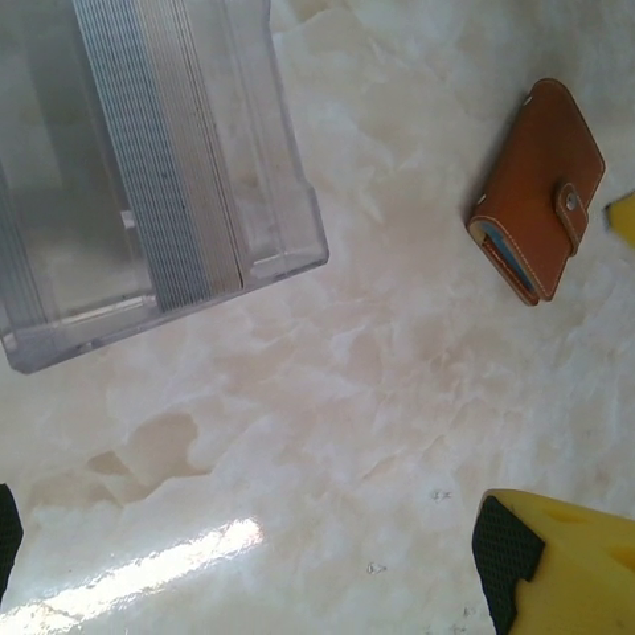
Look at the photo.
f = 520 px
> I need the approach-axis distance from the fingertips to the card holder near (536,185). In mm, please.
215 mm in the pointing direction.
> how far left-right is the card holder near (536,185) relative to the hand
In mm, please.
Around 158 mm to the right.
